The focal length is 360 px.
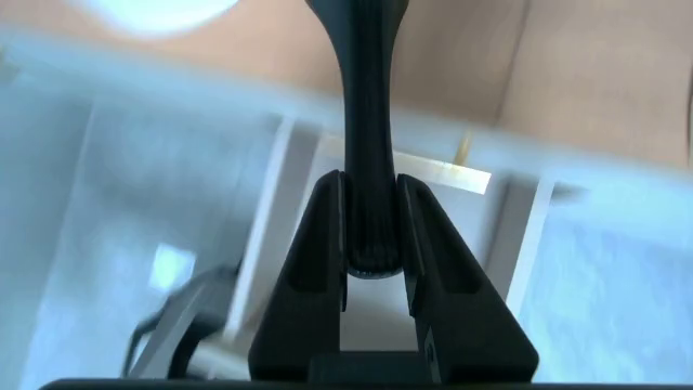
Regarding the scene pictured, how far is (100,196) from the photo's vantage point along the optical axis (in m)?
1.124

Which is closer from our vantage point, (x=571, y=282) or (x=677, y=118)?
(x=677, y=118)

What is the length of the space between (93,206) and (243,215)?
0.523 m

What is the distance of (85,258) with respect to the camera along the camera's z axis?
1.146 m

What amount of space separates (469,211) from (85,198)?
118.1 centimetres

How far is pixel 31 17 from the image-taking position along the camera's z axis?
24.1cm

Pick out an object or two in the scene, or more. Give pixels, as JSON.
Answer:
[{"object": "spoon", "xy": [366, 98]}]

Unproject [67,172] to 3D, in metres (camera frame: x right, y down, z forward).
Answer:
(-0.865, -0.068, 1.096)

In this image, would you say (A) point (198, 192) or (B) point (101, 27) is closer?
(B) point (101, 27)

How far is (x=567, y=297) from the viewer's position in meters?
0.851

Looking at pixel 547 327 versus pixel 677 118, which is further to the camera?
pixel 547 327

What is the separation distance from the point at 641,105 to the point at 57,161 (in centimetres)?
134.8

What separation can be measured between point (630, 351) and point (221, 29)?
1.073 m

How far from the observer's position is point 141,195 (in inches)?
43.24

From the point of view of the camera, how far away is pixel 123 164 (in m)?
1.106

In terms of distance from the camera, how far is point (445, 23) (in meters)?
0.197

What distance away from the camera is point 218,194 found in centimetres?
104.3

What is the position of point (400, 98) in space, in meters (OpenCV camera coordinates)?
(0.031, -0.055, 0.202)
